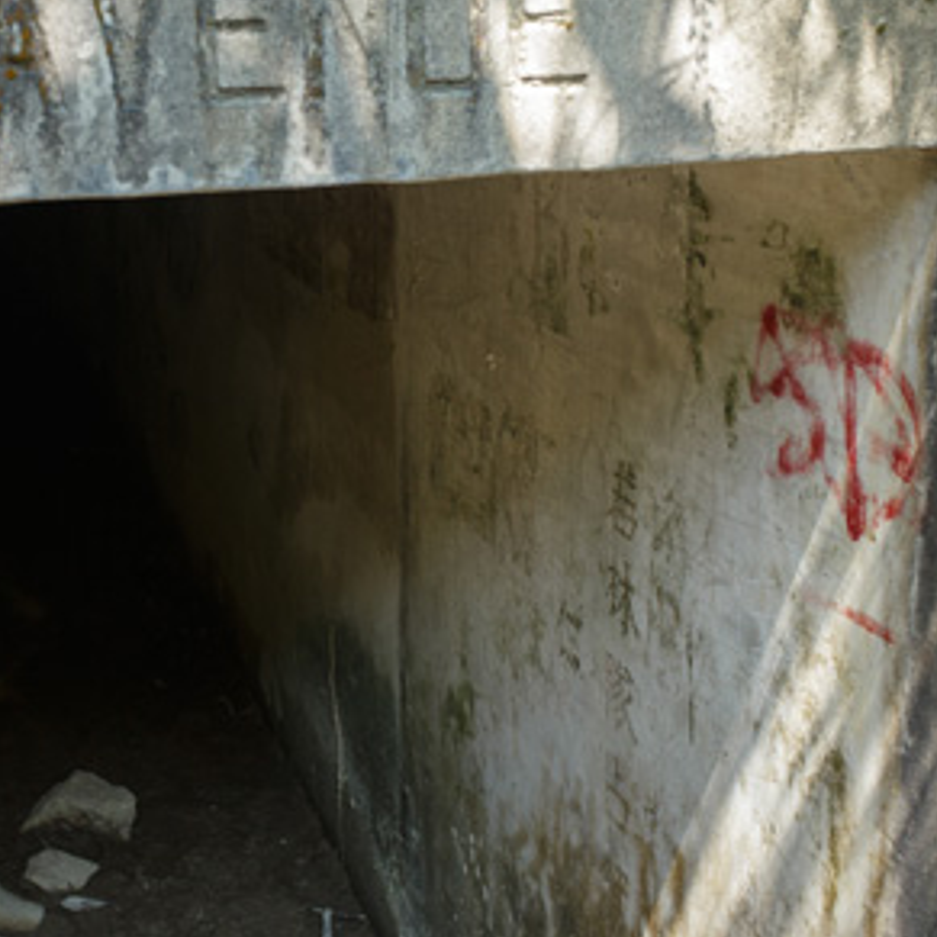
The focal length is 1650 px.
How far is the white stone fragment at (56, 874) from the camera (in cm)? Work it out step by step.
Edges: (26, 861), (89, 884)
True span ≈ 22.5 cm
Span in the image = √((89 − 26)² + (884 − 861)²) = 67 px
Distance = focal length × true span ÷ span in the image = 1650 × 22.5 ÷ 67 = 554.1 cm
